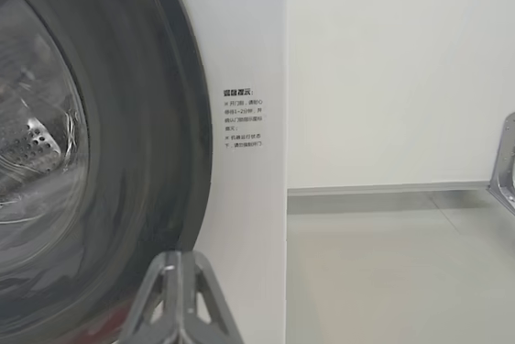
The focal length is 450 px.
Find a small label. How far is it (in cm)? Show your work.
Pixel: (244, 107)
Edge pixels: (244, 88), (244, 149)
Size in the image = 149 - 88 = 61 px
Actual size: about 4.6 cm
Depth = focal length * actual size / size in the image = 450 * 4.6 / 61 = 33.9 cm
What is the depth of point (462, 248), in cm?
91.4
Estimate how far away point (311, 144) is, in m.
0.966
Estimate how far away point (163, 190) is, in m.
0.348
